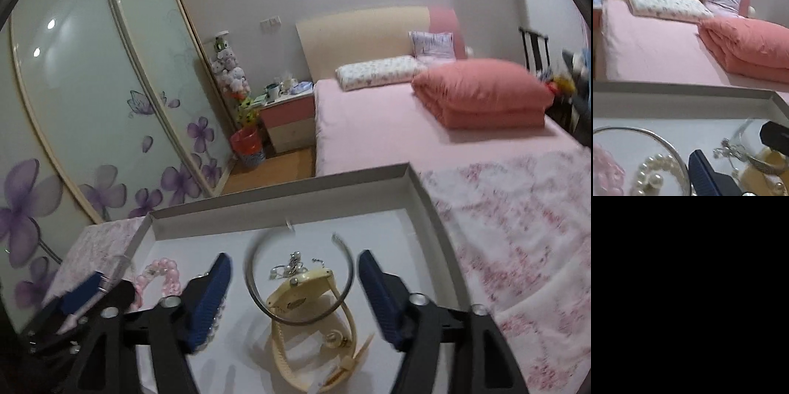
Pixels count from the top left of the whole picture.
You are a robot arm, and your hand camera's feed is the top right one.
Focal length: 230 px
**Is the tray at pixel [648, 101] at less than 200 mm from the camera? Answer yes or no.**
No

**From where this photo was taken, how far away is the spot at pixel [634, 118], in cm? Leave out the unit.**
23.9

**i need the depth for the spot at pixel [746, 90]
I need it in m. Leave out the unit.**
0.307

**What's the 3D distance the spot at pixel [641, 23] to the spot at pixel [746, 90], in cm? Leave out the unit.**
128.7

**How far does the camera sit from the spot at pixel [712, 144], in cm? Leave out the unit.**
24.6

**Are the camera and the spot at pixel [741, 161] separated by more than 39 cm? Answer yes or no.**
No

